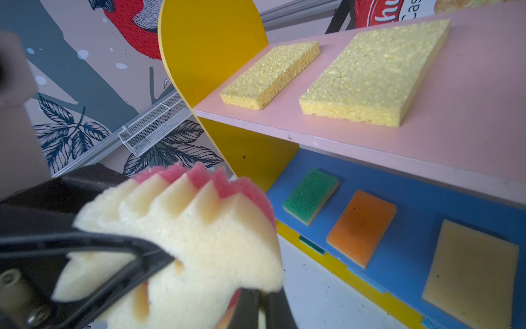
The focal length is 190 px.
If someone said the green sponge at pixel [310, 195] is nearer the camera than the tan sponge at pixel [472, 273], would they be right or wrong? wrong
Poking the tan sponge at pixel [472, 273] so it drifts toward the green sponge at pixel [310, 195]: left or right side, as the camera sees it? right
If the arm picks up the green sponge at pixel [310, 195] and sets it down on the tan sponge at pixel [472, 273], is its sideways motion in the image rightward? yes
